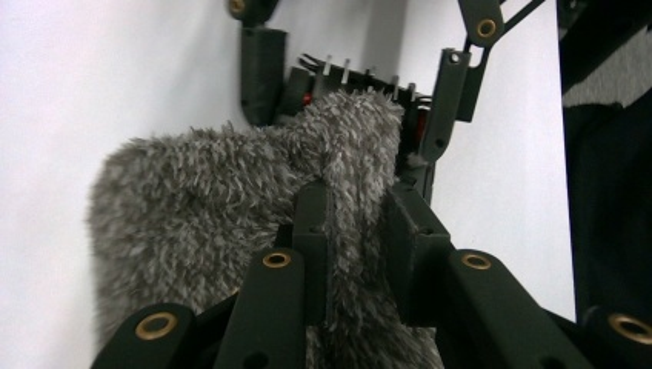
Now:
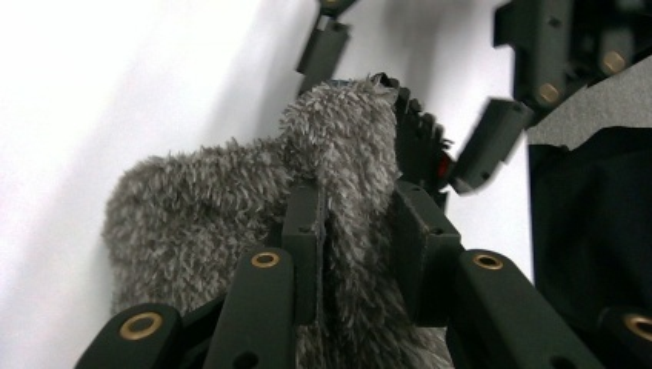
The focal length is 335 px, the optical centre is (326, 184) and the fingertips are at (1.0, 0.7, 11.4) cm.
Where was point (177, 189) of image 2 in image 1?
[159, 175]
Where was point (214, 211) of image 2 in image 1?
[199, 202]
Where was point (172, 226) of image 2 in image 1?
[152, 219]
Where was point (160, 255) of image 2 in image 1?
[139, 254]
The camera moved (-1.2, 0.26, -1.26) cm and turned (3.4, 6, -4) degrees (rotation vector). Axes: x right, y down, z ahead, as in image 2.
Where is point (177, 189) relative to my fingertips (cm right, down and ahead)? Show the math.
In image 1: (159, 175)
Lens distortion: small
Corrected for the turn = (159, 175) rotated by (-3.4, -6, 4) degrees = (113, 181)
Disparity in x = 113 - 177 = -64 px
Pixels from centre = 113 - 326 = -213 px
Depth = (focal length · move right - pixels from centre · move ahead) / disparity = (335 · (-1.2) - (-213) · (-1.26)) / (-64) = (-402 - 268.38) / (-64) = -670.38 / (-64) = 10.5 cm
Right of the camera = (x - centre x) · depth / focal length = (177 - 326) · 10.5 / 335 = -4.7 cm
Down from the camera = (y - centre y) · depth / focal length = (189 - 184) · 10.5 / 335 = 0.2 cm
From the fingertips = (right, down, depth) - fingertips = (-4.7, 0.2, 10.5) - (1.0, 0.7, 11.4) = (-5.7, -0.5, -0.9) cm
Between the fingers? no
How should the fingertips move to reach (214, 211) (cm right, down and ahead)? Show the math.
In image 1: (199, 202)
Lens distortion: small
Corrected for the turn = (199, 202) rotated by (-3.4, -6, 4) degrees = (155, 213)
Disparity in x = 155 - 214 = -59 px
Pixels from centre = 155 - 326 = -171 px
Depth = (focal length · move right - pixels from centre · move ahead) / disparity = (335 · (-1.2) - (-171) · (-1.26)) / (-59) = (-402 - 215.46) / (-59) = -617.46 / (-59) = 10.5 cm
Right of the camera = (x - centre x) · depth / focal length = (214 - 326) · 10.5 / 335 = -3.5 cm
Down from the camera = (y - centre y) · depth / focal length = (211 - 184) · 10.5 / 335 = 0.8 cm
From the fingertips = (right, down, depth) - fingertips = (-3.5, 0.8, 10.5) - (1.0, 0.7, 11.4) = (-4.5, 0.1, -0.9) cm
Between the fingers? maybe
